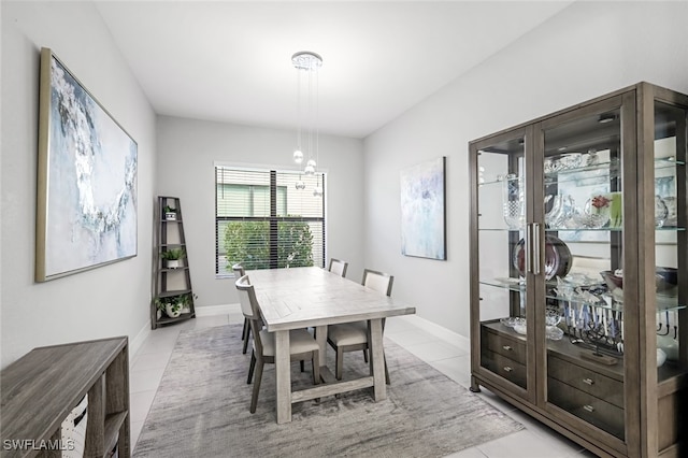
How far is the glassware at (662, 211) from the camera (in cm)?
159.9
